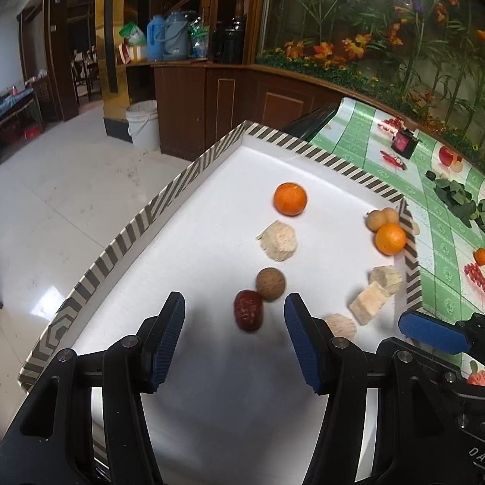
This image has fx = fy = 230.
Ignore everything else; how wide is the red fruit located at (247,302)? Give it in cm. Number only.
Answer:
1.8
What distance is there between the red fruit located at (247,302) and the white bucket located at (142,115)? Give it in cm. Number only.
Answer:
178.0
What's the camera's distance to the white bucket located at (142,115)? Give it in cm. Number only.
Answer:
143.7
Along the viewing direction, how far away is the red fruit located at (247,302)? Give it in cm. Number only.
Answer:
14.1
